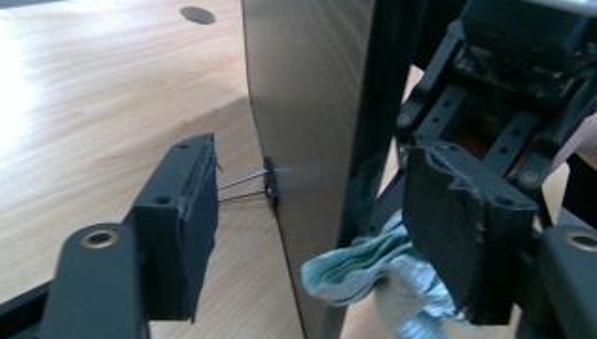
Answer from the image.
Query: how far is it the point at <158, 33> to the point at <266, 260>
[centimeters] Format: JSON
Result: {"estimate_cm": 33.0}
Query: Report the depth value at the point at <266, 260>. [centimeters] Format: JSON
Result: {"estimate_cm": 31.6}
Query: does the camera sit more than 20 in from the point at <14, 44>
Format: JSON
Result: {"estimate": false}
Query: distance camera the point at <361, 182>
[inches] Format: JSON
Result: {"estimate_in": 5.7}
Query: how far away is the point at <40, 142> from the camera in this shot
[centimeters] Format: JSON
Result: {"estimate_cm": 31.6}
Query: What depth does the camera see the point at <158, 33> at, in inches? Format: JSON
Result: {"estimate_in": 19.3}
